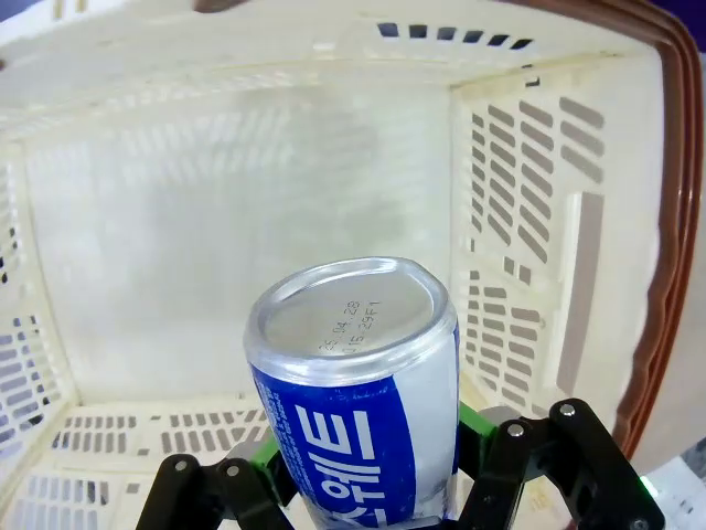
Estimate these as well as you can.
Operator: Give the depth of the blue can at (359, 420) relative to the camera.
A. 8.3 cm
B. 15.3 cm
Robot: A. 8.3 cm
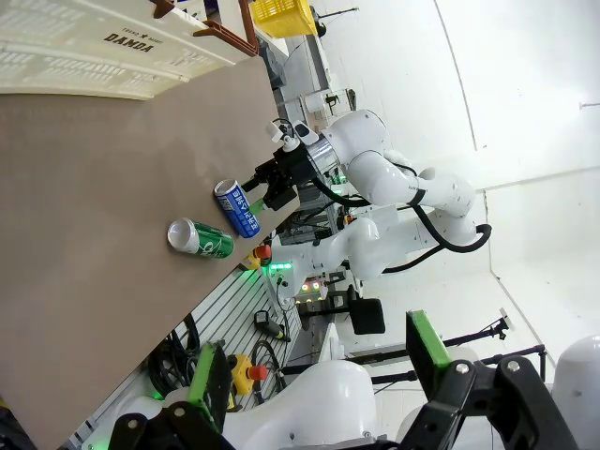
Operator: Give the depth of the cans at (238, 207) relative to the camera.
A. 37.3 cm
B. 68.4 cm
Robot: B. 68.4 cm
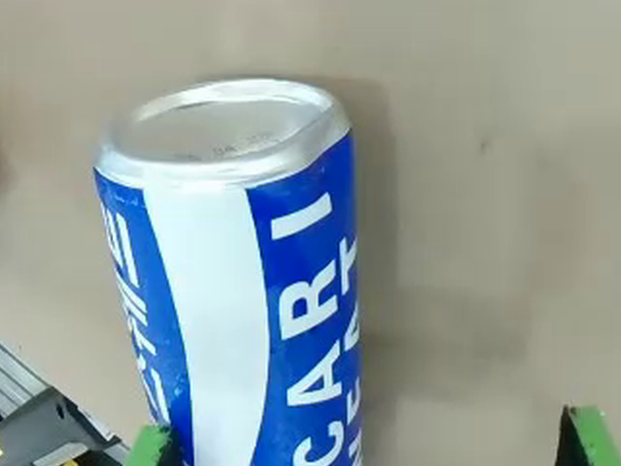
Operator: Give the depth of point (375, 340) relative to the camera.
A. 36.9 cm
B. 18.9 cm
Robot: B. 18.9 cm
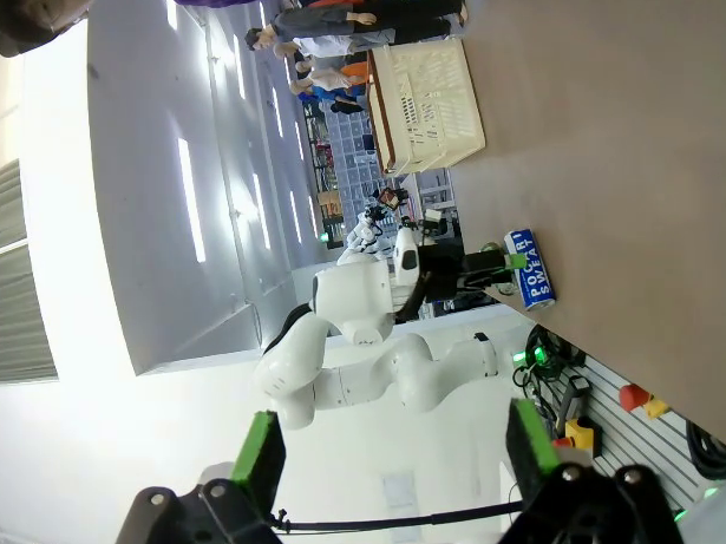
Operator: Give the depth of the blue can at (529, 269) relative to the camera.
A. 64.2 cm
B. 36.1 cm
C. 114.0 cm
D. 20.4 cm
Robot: A. 64.2 cm
